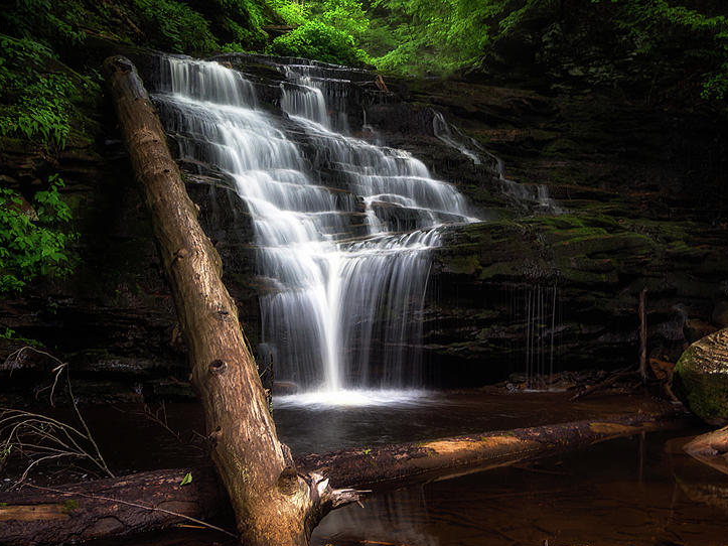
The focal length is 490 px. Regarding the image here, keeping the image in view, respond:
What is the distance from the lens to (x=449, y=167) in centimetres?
1252

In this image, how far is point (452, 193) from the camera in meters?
11.8

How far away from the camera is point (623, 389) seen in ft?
25.8

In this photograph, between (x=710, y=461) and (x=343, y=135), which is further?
(x=343, y=135)

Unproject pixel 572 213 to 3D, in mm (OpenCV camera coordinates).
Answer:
(4516, -1300, 11094)

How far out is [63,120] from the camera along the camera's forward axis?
6.74m

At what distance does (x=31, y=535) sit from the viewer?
2298 millimetres

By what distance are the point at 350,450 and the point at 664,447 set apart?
3.12 metres

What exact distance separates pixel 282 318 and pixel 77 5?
28.4 feet

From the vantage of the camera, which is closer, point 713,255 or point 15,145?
point 15,145

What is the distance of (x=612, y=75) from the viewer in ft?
50.7

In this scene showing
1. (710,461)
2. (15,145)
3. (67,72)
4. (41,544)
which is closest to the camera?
(41,544)

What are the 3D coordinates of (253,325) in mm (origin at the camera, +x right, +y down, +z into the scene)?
(-1587, 756, 6952)

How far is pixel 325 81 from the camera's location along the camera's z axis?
1377 centimetres

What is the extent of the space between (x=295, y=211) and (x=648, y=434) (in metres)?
6.74

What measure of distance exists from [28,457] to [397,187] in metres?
9.14

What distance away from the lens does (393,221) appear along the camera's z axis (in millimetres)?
10136

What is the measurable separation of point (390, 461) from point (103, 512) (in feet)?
5.95

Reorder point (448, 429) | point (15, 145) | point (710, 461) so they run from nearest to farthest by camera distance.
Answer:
point (710, 461) → point (448, 429) → point (15, 145)

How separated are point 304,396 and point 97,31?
31.1ft

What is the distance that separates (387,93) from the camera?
14.1m

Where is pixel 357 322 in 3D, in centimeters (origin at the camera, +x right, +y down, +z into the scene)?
(-10, 78, 768)

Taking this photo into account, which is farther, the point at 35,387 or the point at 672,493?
the point at 35,387
